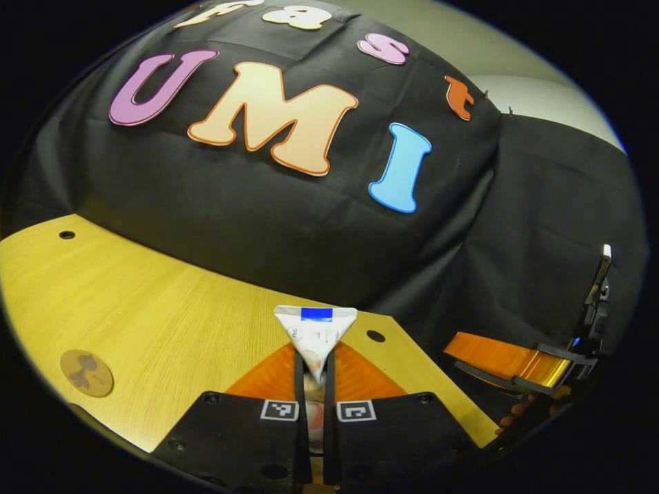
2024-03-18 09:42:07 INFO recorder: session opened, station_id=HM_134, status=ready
How far is the wooden desktop near (155,315) to the point near (316,331), in inches?
roughly 13.1 in
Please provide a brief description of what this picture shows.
A fisheye view shows a gripper with orange fingers holding a white triangular-ended item over a wooden table, with colourful letters on a black cloth backdrop behind it.
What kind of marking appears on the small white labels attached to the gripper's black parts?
The labels bear black-and-white square marker patterns.
Depth of the point near (316,331) from the viewer, in inches?
The depth is 4.7 in.
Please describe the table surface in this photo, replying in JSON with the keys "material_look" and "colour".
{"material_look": "wood grain", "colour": "yellowish tan"}
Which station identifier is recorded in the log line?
HM_134
